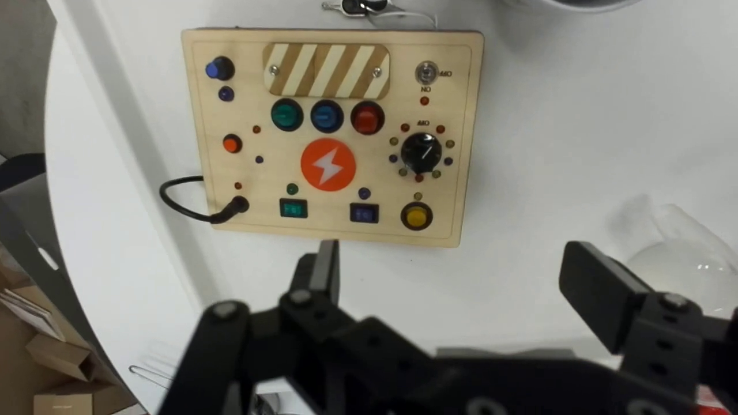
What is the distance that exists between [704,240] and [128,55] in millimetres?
408

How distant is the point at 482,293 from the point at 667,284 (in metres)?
0.13

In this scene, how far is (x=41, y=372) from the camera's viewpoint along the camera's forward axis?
687 millimetres

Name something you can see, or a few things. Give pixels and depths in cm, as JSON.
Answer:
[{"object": "round yellow button", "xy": [417, 217], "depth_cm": 30.3}]

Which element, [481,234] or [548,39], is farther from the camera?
[481,234]

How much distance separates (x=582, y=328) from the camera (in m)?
0.35

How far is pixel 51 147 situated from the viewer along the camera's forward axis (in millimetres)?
365

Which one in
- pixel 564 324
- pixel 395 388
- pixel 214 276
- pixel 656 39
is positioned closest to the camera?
pixel 395 388

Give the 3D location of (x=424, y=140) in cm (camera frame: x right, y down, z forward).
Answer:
(3.6, -4.5, 27.7)

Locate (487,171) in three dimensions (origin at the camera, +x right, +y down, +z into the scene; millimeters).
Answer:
(86, -27, 306)

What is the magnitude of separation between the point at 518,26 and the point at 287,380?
0.812 ft

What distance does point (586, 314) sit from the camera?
0.482 feet

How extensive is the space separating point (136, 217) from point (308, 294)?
326 millimetres

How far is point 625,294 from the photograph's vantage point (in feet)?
0.42

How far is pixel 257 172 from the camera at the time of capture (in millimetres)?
311

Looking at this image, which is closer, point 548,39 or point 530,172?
point 548,39

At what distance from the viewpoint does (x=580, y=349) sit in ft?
1.14

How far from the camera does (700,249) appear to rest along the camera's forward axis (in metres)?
0.25
